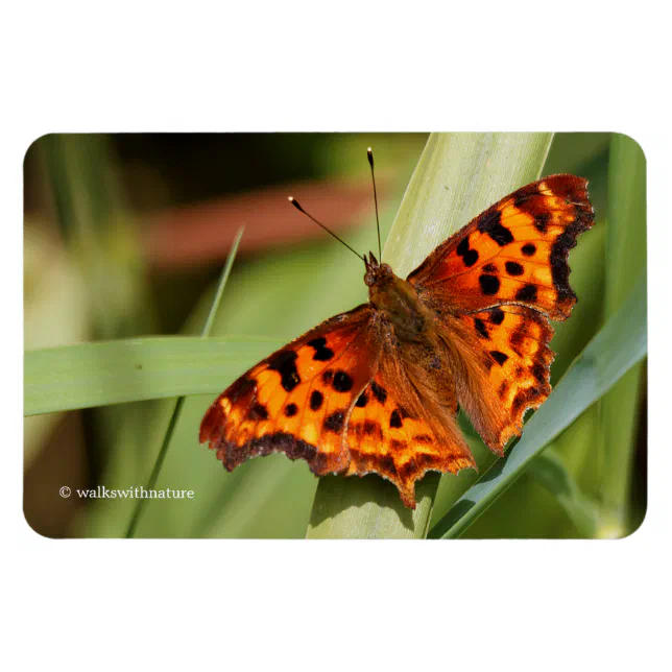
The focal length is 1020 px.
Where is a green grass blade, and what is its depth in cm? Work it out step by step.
Position in the image: (408, 243)
Endpoints: (355, 534), (480, 134)
Size in the image = √((480 - 355)² + (534 - 134)²) = 419 px
Physical size ≈ 4.9 cm
Distance = focal length · physical size / size in the image = 1020 · 4.9 / 419 = 11.9 cm
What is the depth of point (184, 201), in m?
0.130
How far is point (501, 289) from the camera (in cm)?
11.6
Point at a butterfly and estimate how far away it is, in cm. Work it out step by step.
Position in the image: (420, 352)
Endpoints: (225, 468), (592, 223)
Size in the image = √((592 - 225)² + (468 - 223)²) = 441 px
Physical size ≈ 4.9 cm
Distance = focal length · physical size / size in the image = 1020 · 4.9 / 441 = 11.3 cm
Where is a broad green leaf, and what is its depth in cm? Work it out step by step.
Position in the image: (560, 407)
Endpoints: (446, 536), (644, 278)
Size in the image = √((644 - 446)² + (536 - 278)²) = 325 px
Physical size ≈ 3.7 cm
Distance = focal length · physical size / size in the image = 1020 · 3.7 / 325 = 11.6 cm
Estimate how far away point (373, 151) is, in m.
0.128
